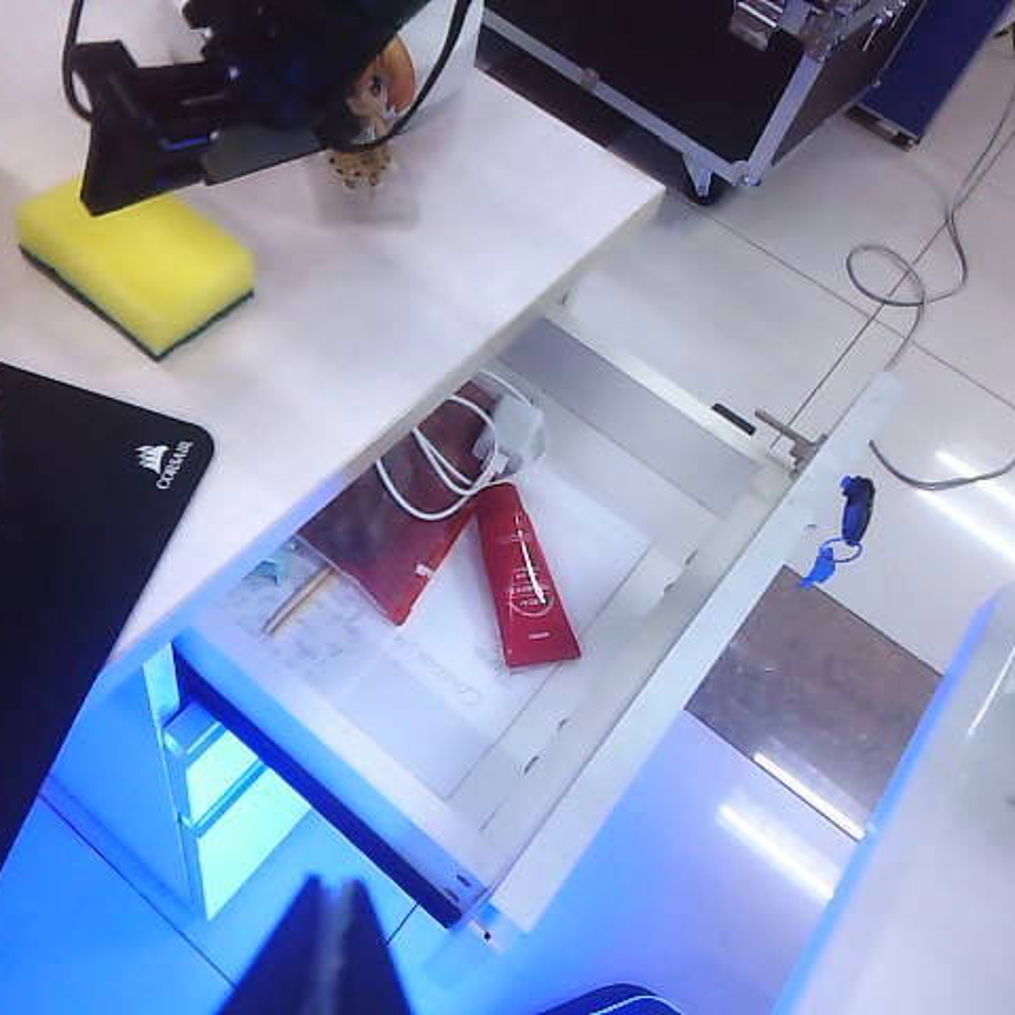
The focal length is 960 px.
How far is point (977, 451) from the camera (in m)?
1.617
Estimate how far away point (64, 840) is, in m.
1.052
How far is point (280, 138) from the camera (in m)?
0.443
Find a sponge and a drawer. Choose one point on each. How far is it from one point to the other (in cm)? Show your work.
Sponge: pixel (149, 265), depth ~ 47.1 cm
Drawer: pixel (474, 777), depth ~ 52.8 cm
Offset across the image ~ 31.2 cm
Depth offset = 52.8 - 47.1 = 5.7 cm
Straight-line distance = sqrt(offset across the image**2 + depth offset**2) = sqrt(31.2**2 + 5.7**2) = 31.7 cm
